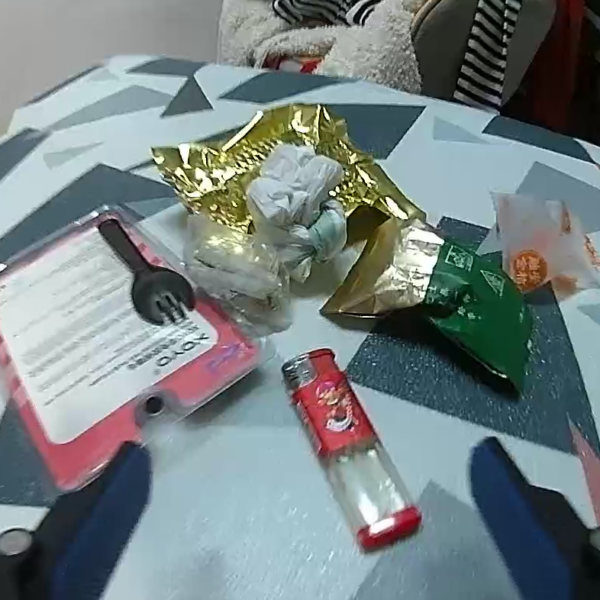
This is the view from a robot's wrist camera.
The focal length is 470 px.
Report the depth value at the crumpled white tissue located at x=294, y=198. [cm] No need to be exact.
Roughly 21 centimetres.

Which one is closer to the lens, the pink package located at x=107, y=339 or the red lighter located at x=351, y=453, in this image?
The red lighter.

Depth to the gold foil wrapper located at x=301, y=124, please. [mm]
Roughly 285 millimetres.

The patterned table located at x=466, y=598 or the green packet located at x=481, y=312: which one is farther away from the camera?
The green packet.

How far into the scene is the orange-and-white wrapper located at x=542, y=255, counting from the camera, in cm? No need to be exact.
Roughly 22 centimetres.

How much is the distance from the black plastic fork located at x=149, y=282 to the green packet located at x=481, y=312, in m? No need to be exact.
Roughly 0.16 metres.

